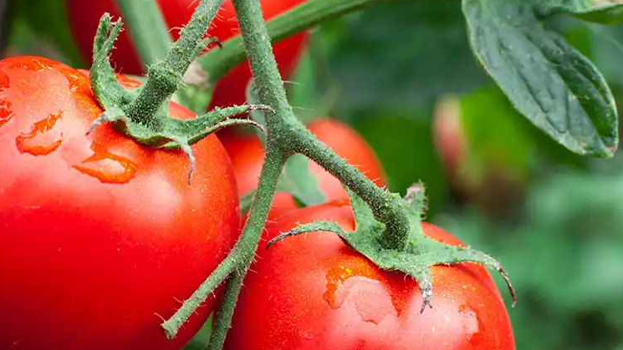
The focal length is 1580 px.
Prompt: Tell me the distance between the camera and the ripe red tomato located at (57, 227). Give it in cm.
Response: 30.7

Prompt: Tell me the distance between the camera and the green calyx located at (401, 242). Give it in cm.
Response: 33.0

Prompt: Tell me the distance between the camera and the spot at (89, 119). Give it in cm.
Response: 31.5

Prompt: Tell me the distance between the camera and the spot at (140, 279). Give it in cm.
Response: 31.3

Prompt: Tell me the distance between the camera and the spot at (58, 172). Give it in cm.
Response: 30.8

